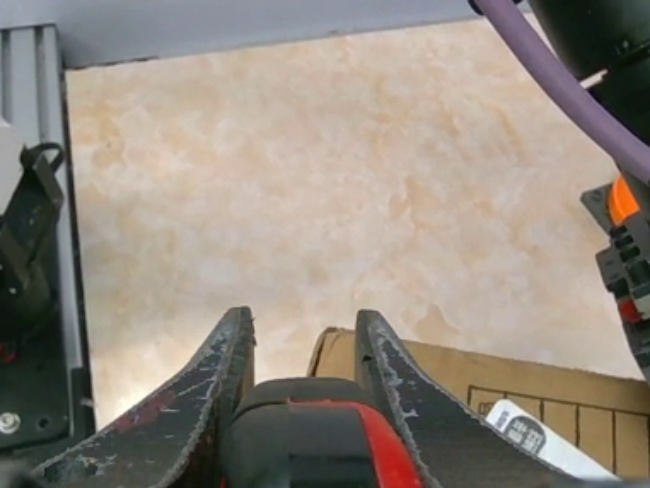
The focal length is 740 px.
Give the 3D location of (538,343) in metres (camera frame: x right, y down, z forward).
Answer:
(0.156, 0.073, 0.539)

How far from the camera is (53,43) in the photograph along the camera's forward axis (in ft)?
2.256

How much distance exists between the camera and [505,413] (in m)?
0.246

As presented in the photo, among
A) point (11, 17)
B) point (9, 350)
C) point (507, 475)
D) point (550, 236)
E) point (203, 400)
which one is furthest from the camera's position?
point (11, 17)

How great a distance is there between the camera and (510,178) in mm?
626

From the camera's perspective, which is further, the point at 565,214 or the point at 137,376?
the point at 565,214

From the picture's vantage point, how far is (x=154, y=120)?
64.0cm

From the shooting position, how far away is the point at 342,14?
77.1 cm

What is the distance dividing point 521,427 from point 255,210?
1.244 feet

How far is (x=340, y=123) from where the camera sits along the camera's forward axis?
65.1 centimetres

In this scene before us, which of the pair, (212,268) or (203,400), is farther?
(212,268)

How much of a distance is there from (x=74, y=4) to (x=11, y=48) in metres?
0.071

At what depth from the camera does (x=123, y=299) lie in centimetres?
54.1

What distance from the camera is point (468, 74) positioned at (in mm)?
698

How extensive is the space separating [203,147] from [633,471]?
0.464 meters

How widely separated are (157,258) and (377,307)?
6.70 inches

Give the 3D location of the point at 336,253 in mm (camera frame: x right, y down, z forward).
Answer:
(9, 7, 573)

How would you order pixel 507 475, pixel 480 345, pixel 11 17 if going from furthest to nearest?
pixel 11 17
pixel 480 345
pixel 507 475

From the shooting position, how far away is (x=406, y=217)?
597 mm

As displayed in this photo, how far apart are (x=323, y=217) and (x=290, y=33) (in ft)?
0.906

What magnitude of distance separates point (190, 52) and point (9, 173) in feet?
1.291

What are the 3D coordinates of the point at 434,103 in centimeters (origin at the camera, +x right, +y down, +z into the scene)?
(10.0, -12.9, 67.3)

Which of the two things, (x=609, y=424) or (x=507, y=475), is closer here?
(x=507, y=475)
